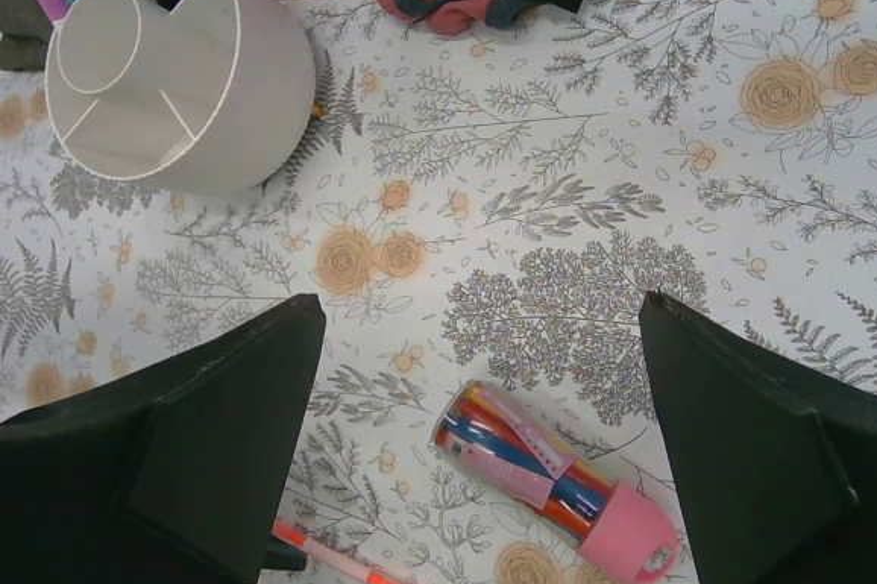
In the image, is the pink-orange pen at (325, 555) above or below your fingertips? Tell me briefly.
In the image, the pink-orange pen at (325, 555) is below the fingertips.
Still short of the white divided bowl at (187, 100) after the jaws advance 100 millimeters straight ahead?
yes
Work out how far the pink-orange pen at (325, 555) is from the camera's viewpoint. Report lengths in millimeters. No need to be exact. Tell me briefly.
About 372 millimeters.
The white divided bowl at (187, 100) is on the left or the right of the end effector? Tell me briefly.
left
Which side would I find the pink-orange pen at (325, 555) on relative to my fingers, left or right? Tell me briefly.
My answer: left.
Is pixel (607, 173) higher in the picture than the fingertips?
Yes.
